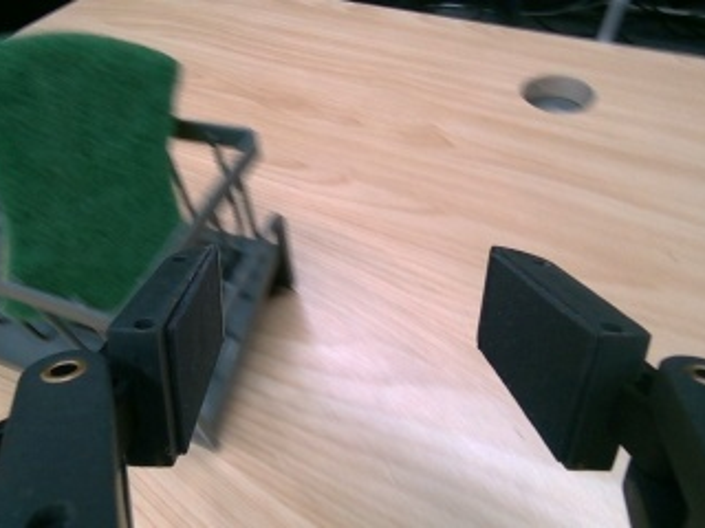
Q: Depth to the point at (611, 414), please. Use cm. Number only.
A: 7.6
Q: Depth to the point at (219, 104), please. Use cm. Number only.
A: 37.8
Q: Depth to the point at (538, 183), please. Use cm. Number only.
A: 30.0
Q: Depth to the point at (302, 95), please. Use cm. Number only.
A: 37.7
Q: Depth to the point at (613, 320), please. Use cm. Number only.
A: 7.6
Q: Depth to the point at (604, 423), please. Use cm. Number only.
A: 7.6
